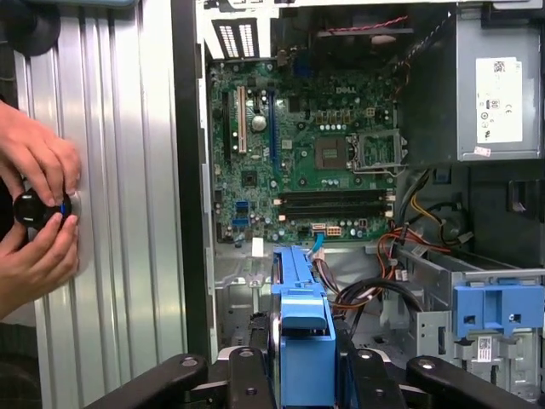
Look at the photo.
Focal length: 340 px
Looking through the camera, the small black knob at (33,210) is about 0.42m away.
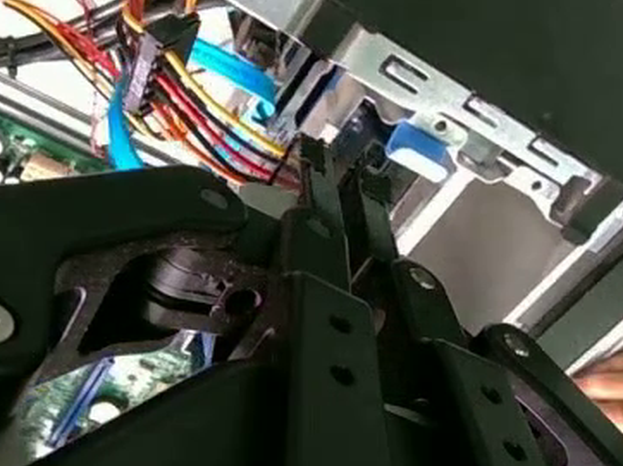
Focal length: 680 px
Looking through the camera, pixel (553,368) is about 0.12m away.
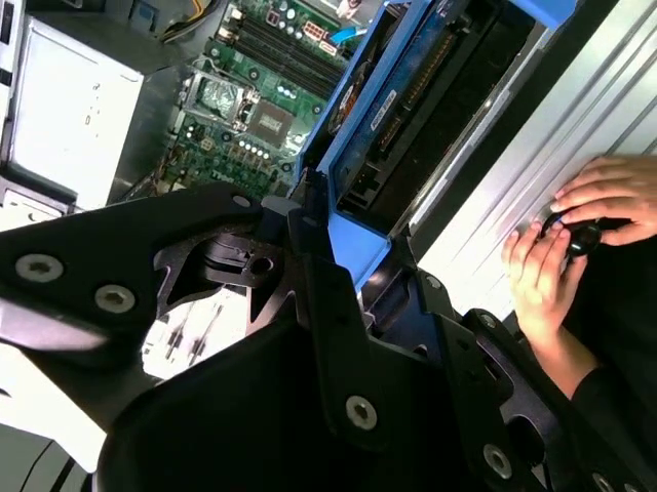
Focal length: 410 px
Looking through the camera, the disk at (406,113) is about 0.13m away.
